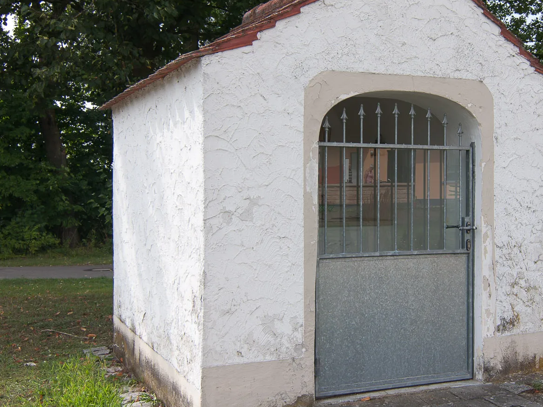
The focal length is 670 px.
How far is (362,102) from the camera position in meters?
5.69

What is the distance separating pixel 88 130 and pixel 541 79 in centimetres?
1559

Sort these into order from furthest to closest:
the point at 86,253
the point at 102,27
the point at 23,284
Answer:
the point at 86,253 → the point at 23,284 → the point at 102,27

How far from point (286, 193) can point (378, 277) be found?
107cm

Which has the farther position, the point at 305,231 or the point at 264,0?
the point at 264,0

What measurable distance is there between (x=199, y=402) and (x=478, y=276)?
2.44 meters

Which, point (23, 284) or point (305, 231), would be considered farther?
point (23, 284)

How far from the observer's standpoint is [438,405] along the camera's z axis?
192 inches

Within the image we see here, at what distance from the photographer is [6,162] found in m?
17.3

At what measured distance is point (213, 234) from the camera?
452 cm

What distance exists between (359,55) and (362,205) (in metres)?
1.16

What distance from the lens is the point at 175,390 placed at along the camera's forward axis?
4971 mm

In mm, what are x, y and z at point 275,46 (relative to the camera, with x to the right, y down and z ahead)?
(33, -1086, 4667)

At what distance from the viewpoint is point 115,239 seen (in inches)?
275

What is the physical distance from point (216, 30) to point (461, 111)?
7562 millimetres

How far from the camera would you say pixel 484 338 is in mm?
5360

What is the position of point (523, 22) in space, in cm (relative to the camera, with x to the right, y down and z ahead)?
(712, -512, 1862)

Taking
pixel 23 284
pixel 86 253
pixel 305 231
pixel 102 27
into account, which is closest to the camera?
pixel 305 231

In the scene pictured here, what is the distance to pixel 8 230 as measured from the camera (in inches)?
679

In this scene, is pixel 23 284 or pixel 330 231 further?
pixel 23 284

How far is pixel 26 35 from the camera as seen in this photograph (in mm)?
11351

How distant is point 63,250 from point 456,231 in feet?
46.1

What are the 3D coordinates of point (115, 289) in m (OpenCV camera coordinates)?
(-1.60, 0.88, 7.07)
